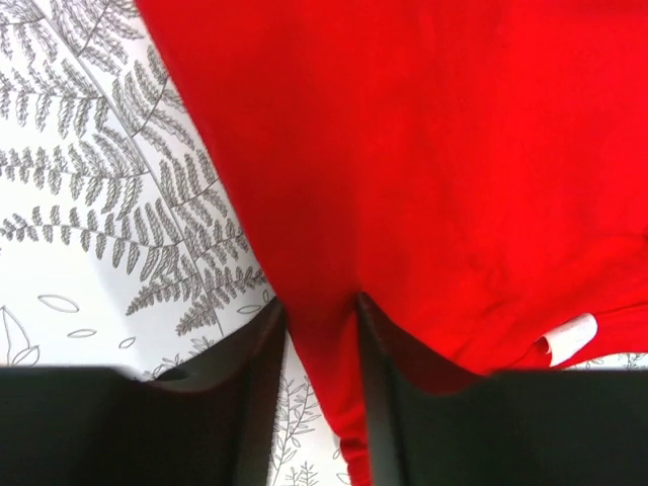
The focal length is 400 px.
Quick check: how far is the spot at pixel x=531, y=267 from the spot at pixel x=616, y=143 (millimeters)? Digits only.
59
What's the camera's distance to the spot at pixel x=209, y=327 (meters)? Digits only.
0.150
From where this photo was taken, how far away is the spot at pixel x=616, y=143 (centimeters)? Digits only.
15.7
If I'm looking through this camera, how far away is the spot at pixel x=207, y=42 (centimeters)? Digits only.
11.1
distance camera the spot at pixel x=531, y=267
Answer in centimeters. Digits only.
16.9
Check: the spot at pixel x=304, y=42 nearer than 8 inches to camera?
Yes
